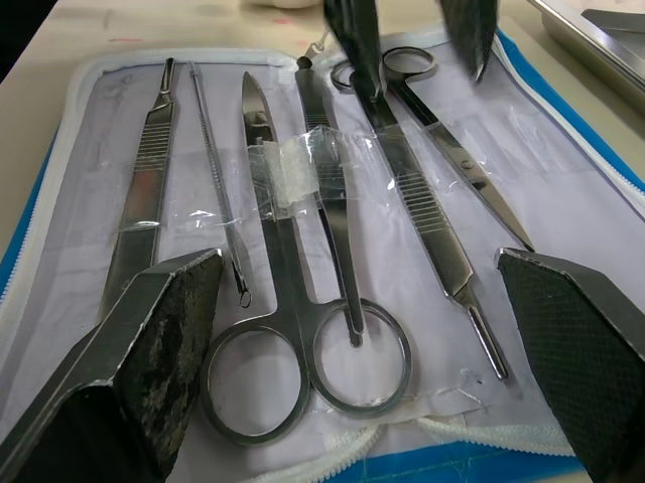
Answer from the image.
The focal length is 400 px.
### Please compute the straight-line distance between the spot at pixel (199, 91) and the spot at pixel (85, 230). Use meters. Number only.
0.071

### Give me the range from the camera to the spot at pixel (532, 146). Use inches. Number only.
5.2

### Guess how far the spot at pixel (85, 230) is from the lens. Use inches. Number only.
4.2

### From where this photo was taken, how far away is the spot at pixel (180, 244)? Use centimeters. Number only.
10.6

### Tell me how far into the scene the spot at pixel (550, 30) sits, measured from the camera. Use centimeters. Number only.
20.0

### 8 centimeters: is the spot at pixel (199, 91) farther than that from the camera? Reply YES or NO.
YES

